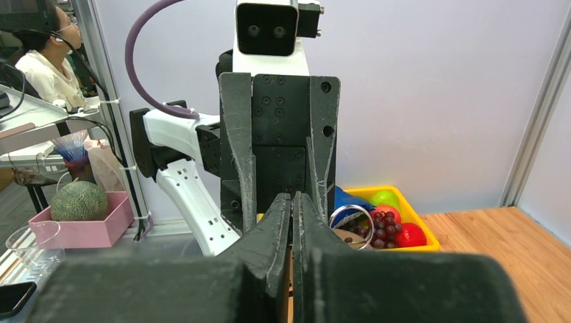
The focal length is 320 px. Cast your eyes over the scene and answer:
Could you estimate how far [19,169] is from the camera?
1.22 metres

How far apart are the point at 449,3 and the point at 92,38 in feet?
2.41

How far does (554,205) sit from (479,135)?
0.816ft

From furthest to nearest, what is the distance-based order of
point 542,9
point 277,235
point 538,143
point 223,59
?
point 538,143
point 542,9
point 223,59
point 277,235

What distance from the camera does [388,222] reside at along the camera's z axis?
0.68 metres

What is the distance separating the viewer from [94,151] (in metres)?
0.83

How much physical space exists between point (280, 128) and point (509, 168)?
35.44 inches

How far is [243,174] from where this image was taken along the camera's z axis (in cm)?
18.2

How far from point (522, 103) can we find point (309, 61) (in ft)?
1.84

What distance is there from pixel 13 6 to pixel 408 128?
81.2cm

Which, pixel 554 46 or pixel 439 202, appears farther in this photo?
pixel 439 202

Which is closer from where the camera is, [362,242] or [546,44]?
[362,242]

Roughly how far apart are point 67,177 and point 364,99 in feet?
3.12

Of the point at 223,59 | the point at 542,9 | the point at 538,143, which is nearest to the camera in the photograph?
the point at 223,59

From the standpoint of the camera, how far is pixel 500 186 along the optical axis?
0.89 metres

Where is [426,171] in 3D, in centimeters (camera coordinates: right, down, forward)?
(38.3, 2.8, 84.7)

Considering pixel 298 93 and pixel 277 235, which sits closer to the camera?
pixel 277 235

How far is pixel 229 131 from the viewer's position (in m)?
0.20

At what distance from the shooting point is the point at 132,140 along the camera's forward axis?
536mm

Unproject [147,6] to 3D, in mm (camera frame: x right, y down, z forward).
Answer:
(-267, -301, 615)

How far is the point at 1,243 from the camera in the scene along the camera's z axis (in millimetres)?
1988

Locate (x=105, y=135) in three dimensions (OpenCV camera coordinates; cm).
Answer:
(-39.3, -5.8, 69.5)

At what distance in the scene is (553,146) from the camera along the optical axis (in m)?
0.77
